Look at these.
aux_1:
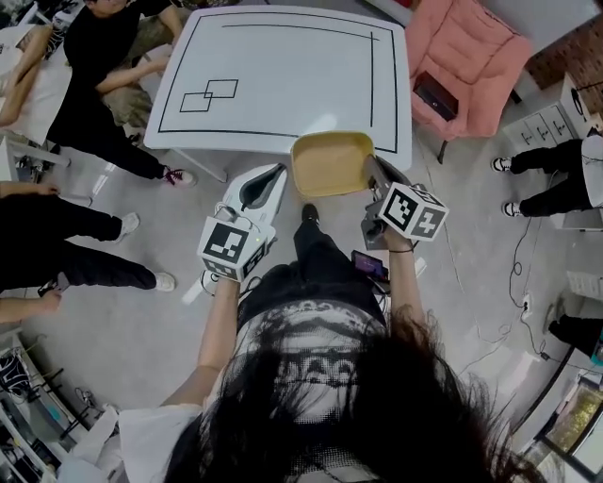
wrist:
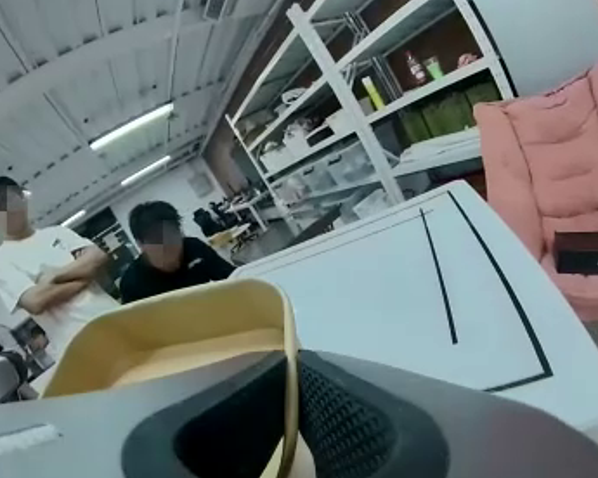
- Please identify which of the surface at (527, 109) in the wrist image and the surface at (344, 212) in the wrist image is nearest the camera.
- the surface at (527, 109) in the wrist image
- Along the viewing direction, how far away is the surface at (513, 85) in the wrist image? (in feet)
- 2.8 feet
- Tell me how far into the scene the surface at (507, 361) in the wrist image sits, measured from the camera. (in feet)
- 0.6 feet
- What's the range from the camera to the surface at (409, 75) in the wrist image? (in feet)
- 5.5 feet
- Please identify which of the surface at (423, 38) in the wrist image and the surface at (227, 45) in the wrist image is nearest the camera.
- the surface at (423, 38) in the wrist image
